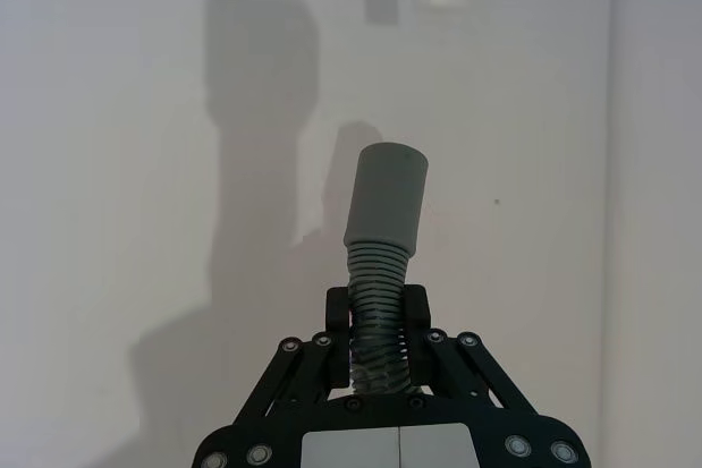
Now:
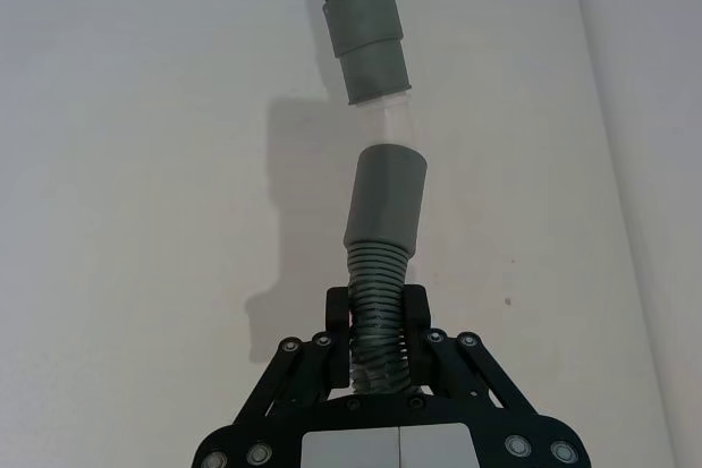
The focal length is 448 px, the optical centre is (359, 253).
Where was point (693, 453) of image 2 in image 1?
[622, 346]
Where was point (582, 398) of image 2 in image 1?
[550, 284]
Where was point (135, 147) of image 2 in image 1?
out of view
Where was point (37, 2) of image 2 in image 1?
out of view
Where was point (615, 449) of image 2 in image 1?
[565, 333]
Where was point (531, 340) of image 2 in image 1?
[519, 222]
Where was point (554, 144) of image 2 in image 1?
[579, 27]
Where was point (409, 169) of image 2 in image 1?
moved
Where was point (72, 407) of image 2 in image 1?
[41, 198]
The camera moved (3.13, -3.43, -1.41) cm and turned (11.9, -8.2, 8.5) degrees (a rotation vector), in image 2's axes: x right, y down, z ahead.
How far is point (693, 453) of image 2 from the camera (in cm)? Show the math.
In image 1: (622, 346)
Lens distortion: small
Corrected for the turn = (622, 346) rotated by (-11.9, 8.2, -8.5) degrees = (759, 411)
Disparity in x = 759 - 693 = 66 px
Pixels from centre = 759 - 359 = 400 px
Depth = (focal length * move right - pixels from centre * move ahead) / disparity = (448 * 3.13 - 400 * (-1.41)) / 66 = (1402.24 - (-564)) / 66 = 1966.24 / 66 = 29.8 cm
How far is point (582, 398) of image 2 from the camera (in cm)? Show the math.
In image 1: (550, 284)
Lens distortion: small
Corrected for the turn = (550, 284) rotated by (-11.9, 8.2, -8.5) degrees = (649, 349)
Disparity in x = 649 - 582 = 67 px
Pixels from centre = 649 - 359 = 290 px
Depth = (focal length * move right - pixels from centre * move ahead) / disparity = (448 * 3.13 - 290 * (-1.41)) / 67 = (1402.24 - (-408.9)) / 67 = 1811.14 / 67 = 27.0 cm
